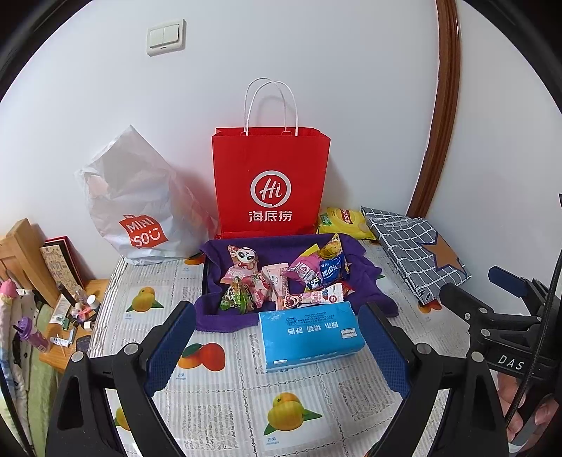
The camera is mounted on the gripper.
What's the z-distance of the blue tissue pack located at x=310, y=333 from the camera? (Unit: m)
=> roughly 0.292 meters
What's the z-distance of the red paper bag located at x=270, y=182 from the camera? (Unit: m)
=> roughly 0.424 meters
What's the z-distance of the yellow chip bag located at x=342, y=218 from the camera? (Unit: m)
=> roughly 0.571 meters
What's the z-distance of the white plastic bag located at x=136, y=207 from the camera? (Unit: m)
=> roughly 0.331 meters
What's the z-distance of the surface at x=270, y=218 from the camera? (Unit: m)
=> roughly 0.477 meters
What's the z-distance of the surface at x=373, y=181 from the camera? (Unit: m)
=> roughly 0.609 meters
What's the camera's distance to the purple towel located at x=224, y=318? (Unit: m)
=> roughly 0.330 meters
